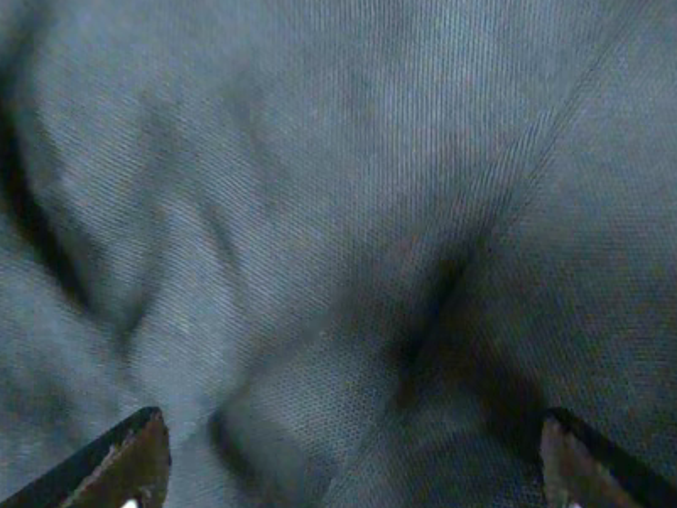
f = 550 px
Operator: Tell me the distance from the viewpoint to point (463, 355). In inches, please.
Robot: 4.1 inches
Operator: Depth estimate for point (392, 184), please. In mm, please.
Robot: 103 millimeters
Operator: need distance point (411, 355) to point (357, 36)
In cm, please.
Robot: 6.3 centimeters
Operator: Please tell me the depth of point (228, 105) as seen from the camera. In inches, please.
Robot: 4.3 inches
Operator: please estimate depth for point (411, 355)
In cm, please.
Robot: 11.0 centimeters
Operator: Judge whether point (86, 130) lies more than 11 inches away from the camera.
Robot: no
